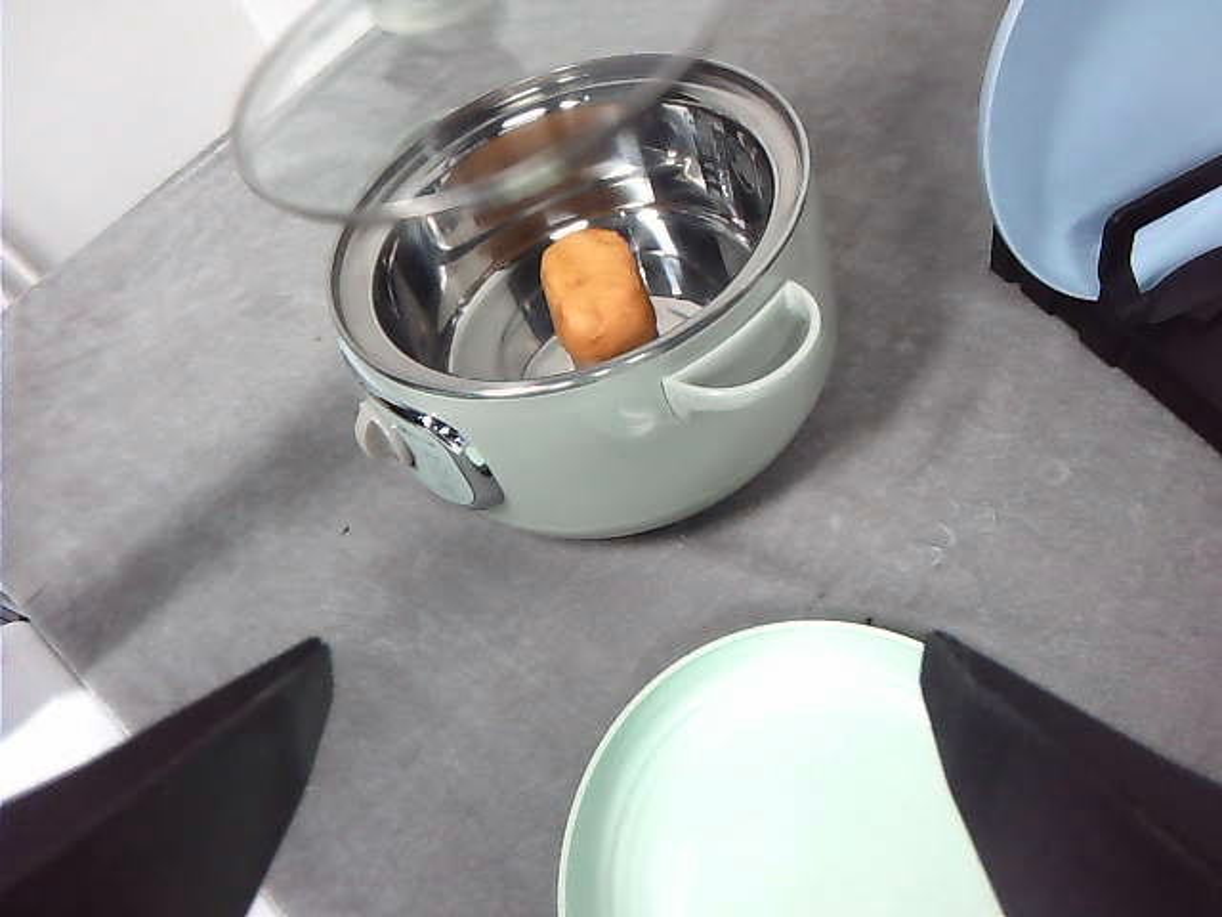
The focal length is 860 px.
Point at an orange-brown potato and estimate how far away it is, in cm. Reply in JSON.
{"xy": [596, 291], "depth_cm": 42.6}
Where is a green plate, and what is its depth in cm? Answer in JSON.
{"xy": [766, 784], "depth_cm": 35.7}
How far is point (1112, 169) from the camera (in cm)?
42.6
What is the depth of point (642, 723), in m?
0.37
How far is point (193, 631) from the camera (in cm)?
49.3
